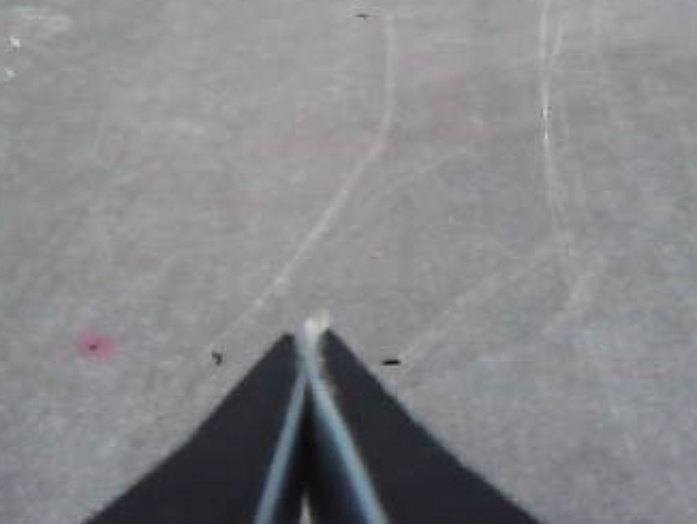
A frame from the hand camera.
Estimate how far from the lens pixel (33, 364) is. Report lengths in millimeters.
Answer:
284 mm
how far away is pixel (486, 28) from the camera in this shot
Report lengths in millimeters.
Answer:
484 mm
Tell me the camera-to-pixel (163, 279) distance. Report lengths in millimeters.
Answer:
317 mm
